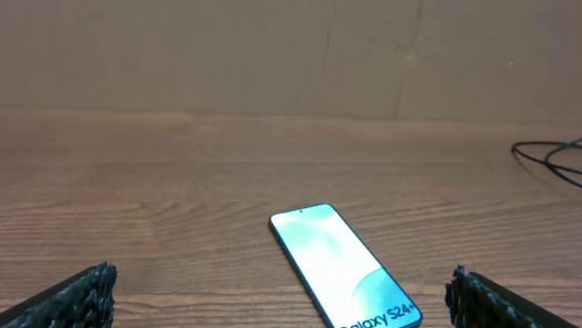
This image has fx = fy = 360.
Of the point at column 396, row 193 and the point at column 53, row 89, which is a longer way from the camera? the point at column 53, row 89
Of the point at column 399, row 223 and the point at column 279, row 94, which is a longer way from the camera? the point at column 279, row 94
Of the point at column 166, row 64 and the point at column 239, row 182, which is a longer way from the camera? the point at column 166, row 64
